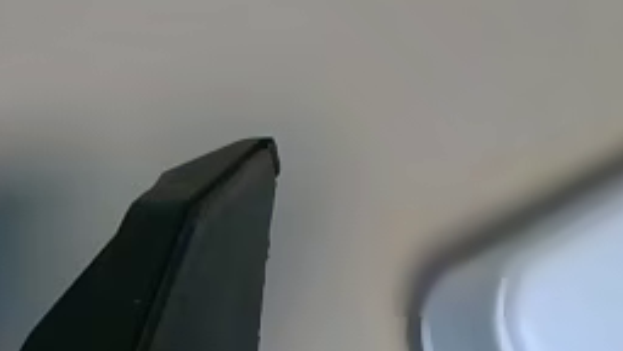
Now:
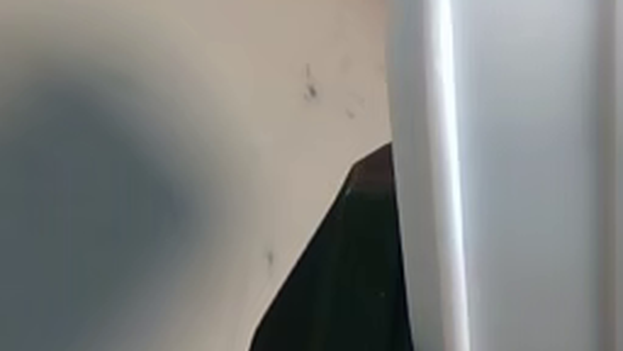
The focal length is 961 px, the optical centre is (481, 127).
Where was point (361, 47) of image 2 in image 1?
out of view
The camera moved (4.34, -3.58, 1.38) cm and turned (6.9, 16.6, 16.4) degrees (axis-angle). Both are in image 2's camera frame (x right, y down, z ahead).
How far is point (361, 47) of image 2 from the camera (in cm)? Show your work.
Same point in image 1: out of view, so can't triangulate
Depth by eye ~ 50.2 cm
